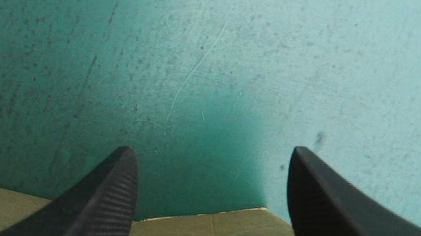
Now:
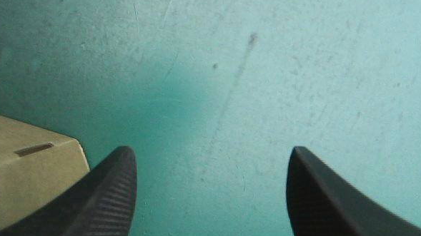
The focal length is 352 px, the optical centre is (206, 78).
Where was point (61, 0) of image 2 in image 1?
[135, 109]
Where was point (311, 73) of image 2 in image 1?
[387, 172]
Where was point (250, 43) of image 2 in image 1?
[318, 142]
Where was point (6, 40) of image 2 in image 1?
[88, 148]
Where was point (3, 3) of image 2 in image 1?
[86, 115]
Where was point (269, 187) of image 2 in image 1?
out of view
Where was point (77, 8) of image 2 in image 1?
[149, 115]
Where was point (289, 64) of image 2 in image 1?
[361, 163]
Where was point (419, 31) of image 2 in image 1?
out of view
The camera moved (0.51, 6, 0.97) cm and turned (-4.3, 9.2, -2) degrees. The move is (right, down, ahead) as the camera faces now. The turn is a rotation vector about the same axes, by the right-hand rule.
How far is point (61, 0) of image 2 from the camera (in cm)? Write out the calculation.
In image 1: (135, 109)
Lens distortion: small
With the camera's turn undone = (135, 109) rotated by (4.3, -9.2, 2) degrees = (73, 80)
Shift in y = 80 - 0 = 80 px
Pixels from centre = 80 - 78 = 2 px
Depth = (focal length * move down - pixels from centre * move ahead) / shift = (352 * 6 - 2 * 0.97) / 80 = (2112 - 1.94) / 80 = 2110.06 / 80 = 26.4 cm
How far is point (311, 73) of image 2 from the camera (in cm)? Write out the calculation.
In image 1: (387, 172)
Lens distortion: small
With the camera's turn undone = (387, 172) rotated by (4.3, -9.2, 2) degrees = (316, 144)
Shift in y = 144 - 73 = 71 px
Pixels from centre = 144 - 78 = 66 px
Depth = (focal length * move down - pixels from centre * move ahead) / shift = (352 * 6 - 66 * 0.97) / 71 = (2112 - 64.02) / 71 = 2047.98 / 71 = 28.8 cm
